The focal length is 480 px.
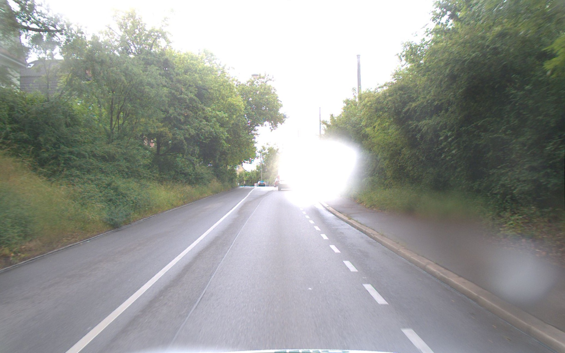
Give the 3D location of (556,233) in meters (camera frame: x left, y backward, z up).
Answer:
(-4.61, -8.13, -0.98)

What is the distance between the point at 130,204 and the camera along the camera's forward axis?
17.8 metres

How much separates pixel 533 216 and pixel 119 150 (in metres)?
15.6

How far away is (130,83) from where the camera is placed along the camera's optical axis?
2219 centimetres

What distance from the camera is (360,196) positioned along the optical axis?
25477 millimetres

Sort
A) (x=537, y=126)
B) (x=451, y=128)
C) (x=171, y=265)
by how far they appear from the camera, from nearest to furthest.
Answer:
(x=171, y=265) < (x=537, y=126) < (x=451, y=128)

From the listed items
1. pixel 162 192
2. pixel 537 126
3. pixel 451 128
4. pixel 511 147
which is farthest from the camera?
pixel 162 192

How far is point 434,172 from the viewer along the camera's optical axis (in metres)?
14.5

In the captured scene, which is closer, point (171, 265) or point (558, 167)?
point (171, 265)

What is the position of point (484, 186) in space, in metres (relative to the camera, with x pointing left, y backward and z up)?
(-4.92, -11.85, -0.31)

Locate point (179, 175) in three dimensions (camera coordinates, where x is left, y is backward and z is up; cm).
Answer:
(825, -3631, -15)

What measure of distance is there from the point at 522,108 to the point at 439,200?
5465 millimetres

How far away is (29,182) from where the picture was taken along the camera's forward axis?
514 inches

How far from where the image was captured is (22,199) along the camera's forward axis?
1213 centimetres

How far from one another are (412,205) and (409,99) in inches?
127

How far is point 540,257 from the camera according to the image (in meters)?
7.69

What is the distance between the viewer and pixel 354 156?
28958 millimetres

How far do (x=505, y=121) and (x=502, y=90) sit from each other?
0.63m

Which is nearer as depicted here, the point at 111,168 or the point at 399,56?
the point at 399,56

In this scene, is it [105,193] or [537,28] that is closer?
[537,28]

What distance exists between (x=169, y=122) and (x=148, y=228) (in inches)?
744

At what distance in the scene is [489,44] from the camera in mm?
8857

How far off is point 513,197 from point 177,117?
74.8 feet
